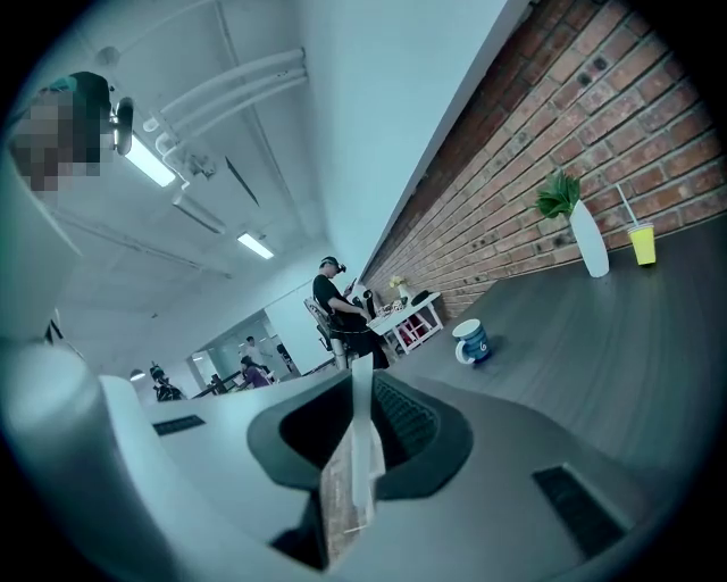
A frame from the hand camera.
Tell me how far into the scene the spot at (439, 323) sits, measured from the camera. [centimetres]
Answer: 136.3
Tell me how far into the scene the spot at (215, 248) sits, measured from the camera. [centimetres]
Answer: 291.5
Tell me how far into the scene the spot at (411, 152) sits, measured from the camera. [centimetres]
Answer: 66.5
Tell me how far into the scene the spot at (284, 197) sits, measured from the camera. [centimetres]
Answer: 277.8
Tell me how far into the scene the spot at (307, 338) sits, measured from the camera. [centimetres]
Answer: 428.3
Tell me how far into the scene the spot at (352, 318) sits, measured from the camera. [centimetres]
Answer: 162.7
